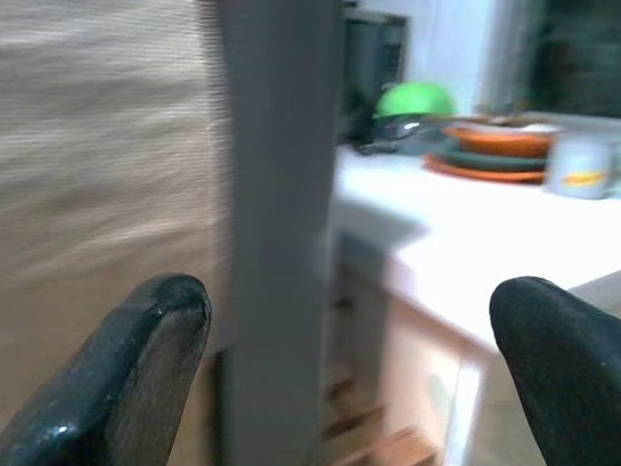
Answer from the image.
Report the point-to-point distance between pixel (194, 42) and pixel (457, 354). Measure in cm. Round it. Return JSON.
Answer:
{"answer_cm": 31}
Would you say pixel (62, 268) lies more than 11 cm from where the camera is? Return JSON.
Answer:
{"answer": true}
How far is pixel (194, 42) from me, looking through this camera (cm)? Round it. Return JSON.
Answer:
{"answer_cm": 19}
distance from camera to pixel (457, 354) (cm)? Round it. Return JSON.
Answer:
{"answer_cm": 38}
Is it pixel (606, 419) or pixel (539, 285) that's farther from the camera? Return JSON.
Answer:
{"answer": "pixel (539, 285)"}
Tell me how far into the scene pixel (185, 261) sits, measured from the camera. Measure in cm. Round it. Return JSON.
Answer:
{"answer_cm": 21}
Could you work out the distance between pixel (235, 263) and pixel (606, 419) (cm)? Round it. Return JSON.
Answer:
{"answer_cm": 19}
